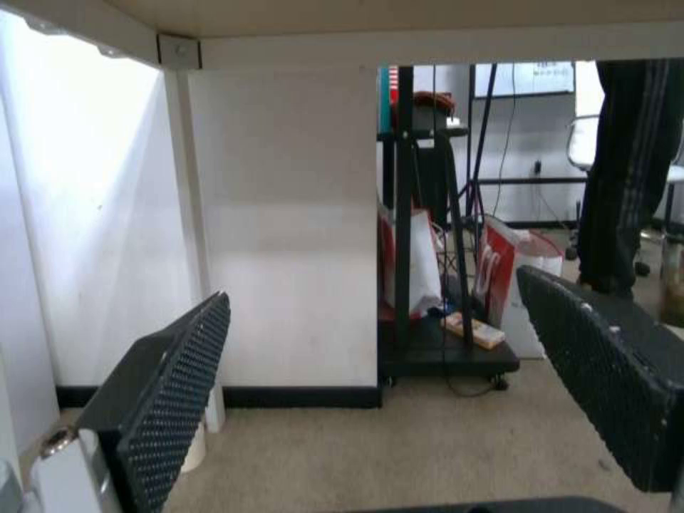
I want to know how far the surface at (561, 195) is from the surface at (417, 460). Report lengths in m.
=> 2.659 meters
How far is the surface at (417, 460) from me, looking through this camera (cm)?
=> 80.8 centimeters
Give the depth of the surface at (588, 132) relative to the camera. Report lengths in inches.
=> 80.6 inches
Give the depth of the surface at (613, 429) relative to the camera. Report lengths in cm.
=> 7.8 centimeters
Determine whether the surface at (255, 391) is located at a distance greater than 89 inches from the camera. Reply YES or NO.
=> NO
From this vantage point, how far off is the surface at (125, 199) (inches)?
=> 34.1 inches
